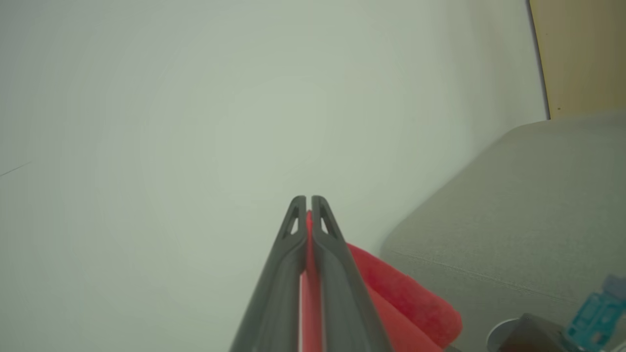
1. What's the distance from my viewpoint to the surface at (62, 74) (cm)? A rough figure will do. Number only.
37
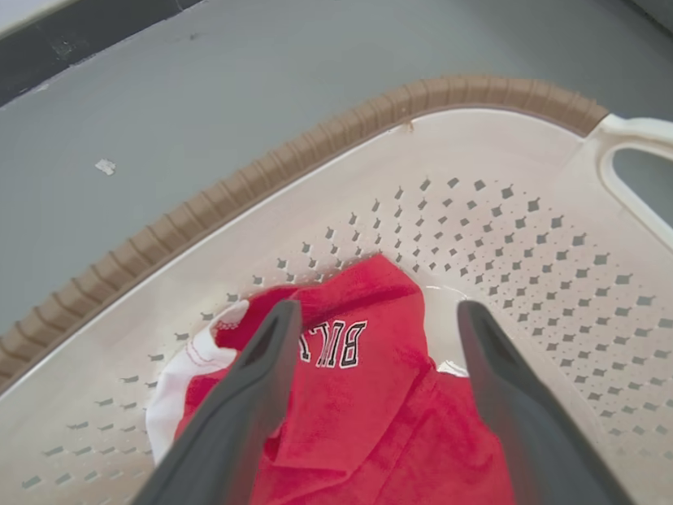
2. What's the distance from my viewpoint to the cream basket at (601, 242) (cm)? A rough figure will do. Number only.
13
